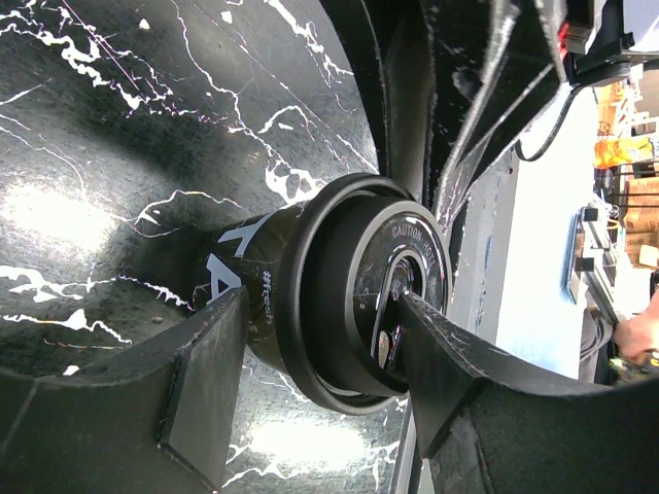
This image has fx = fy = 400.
From where the picture was taken, the spot at 444,418 is about 3.6 in away.
From where the picture was taken, the spot at 152,127 is about 7.3 in away.
From where the picture was taken, the spot at 169,378 is about 2.9 in away.
